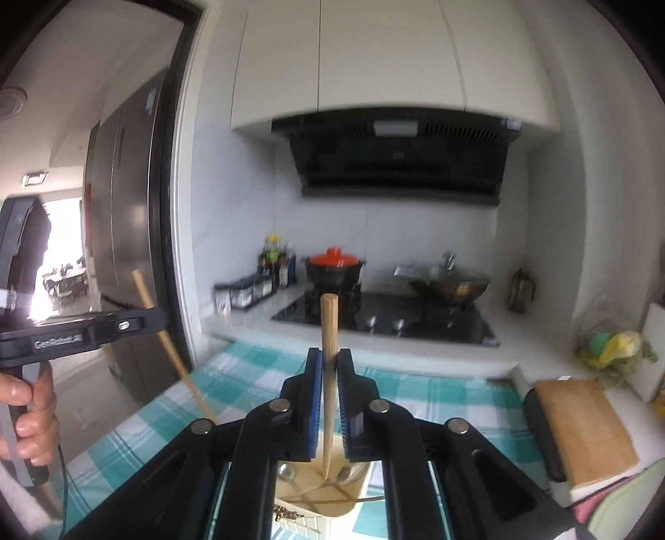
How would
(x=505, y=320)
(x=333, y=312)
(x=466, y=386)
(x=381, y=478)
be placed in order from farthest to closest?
(x=505, y=320), (x=466, y=386), (x=381, y=478), (x=333, y=312)

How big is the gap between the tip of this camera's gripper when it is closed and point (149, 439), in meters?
0.520

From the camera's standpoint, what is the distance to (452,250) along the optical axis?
1.054 metres

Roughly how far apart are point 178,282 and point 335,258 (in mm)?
566

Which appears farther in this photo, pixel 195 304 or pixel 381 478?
pixel 195 304

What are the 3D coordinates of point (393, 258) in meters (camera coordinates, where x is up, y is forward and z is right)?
(0.130, 1.156, 0.304)

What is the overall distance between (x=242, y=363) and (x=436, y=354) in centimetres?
54.4

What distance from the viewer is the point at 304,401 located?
84 mm

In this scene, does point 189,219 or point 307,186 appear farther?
point 307,186

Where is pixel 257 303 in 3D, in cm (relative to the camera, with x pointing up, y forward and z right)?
(-6.7, 100.9, -28.7)

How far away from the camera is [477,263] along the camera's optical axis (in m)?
1.025

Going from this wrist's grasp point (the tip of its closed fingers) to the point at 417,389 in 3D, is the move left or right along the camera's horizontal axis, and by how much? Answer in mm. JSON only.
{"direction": "right", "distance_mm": 223}

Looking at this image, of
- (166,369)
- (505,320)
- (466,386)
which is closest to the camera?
(466,386)

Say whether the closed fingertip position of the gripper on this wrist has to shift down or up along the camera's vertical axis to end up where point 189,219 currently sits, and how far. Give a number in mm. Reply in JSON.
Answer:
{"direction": "up", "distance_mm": 259}

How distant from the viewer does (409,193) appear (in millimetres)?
990

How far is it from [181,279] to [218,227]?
0.841 ft

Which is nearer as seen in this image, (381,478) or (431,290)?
(381,478)

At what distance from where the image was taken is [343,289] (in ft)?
3.126

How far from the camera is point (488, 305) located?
3.216ft

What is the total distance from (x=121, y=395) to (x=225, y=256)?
1.508 metres

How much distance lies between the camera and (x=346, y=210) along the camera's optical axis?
1.172m

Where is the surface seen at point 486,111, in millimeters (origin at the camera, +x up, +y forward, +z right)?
(564, 553, 511)

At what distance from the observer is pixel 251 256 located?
3.720 feet

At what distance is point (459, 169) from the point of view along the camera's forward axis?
0.831m

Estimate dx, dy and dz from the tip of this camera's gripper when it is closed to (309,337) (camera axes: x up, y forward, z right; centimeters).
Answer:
(-11.3, 61.6, -5.7)

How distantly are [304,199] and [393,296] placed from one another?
63.9 cm

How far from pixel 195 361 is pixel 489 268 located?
4.275 feet
